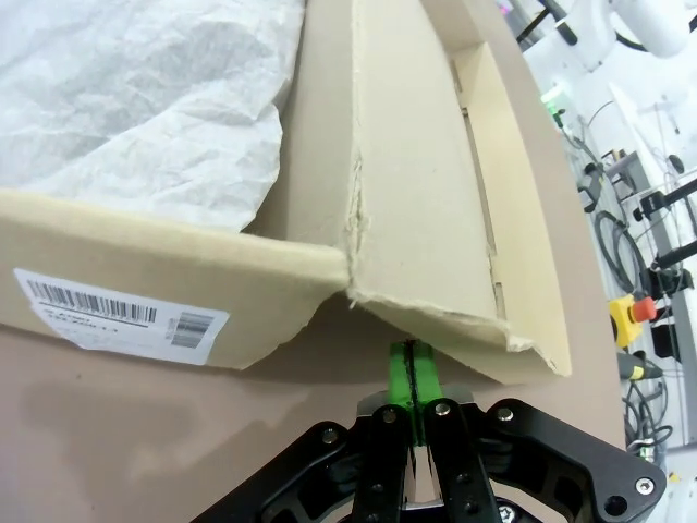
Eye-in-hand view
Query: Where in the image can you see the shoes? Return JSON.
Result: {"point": null}
